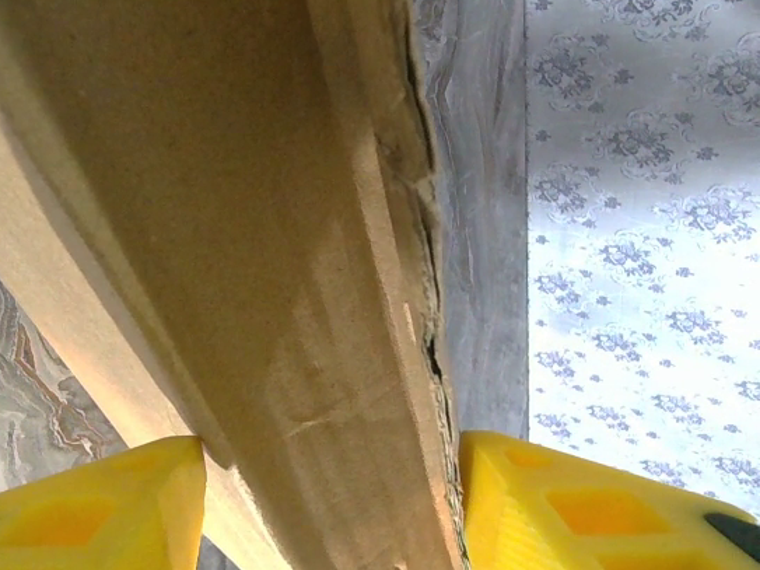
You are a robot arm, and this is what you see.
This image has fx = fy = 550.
To bring the tool in line with the cardboard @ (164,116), nudge it left.
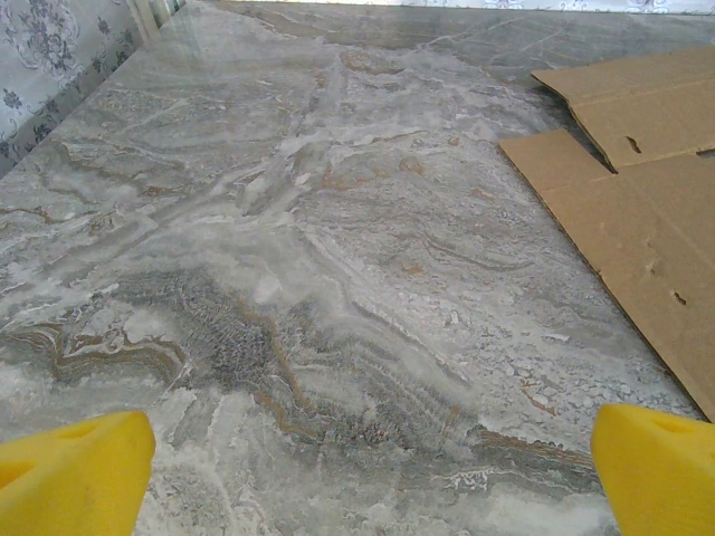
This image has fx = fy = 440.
To bring the tool in line with the cardboard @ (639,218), nudge it right.
